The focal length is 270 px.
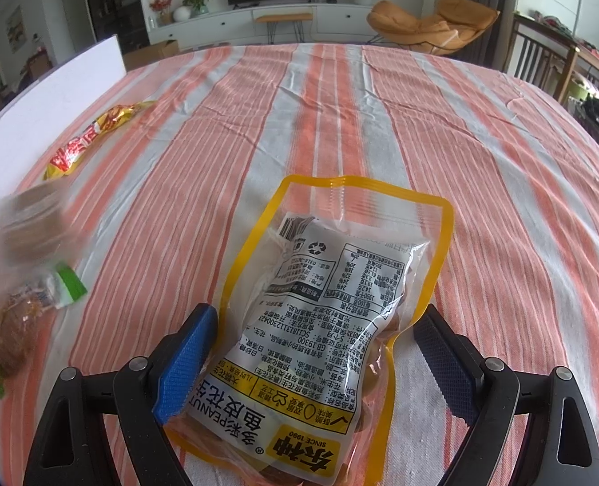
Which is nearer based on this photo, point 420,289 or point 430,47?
point 420,289

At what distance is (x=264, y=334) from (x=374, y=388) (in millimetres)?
52

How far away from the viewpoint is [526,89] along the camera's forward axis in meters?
0.32

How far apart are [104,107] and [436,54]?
1777 millimetres

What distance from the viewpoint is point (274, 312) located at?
0.10 metres

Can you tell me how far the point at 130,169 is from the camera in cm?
20.1

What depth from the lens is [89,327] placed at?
0.12m

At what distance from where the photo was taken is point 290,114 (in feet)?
0.75

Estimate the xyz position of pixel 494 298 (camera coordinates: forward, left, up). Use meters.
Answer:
(0.117, -0.103, -0.031)

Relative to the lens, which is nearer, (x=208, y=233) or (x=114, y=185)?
(x=208, y=233)

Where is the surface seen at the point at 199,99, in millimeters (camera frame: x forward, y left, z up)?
(269, 117, 163)

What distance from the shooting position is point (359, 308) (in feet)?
0.30

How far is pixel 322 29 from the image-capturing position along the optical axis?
1973mm

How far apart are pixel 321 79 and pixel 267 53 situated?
153mm

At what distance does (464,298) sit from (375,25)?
75.63 inches

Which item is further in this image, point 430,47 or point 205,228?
point 430,47

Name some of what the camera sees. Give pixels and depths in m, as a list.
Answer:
- peanut bag [316,330]: 0.091 m

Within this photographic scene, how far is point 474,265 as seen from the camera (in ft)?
0.43
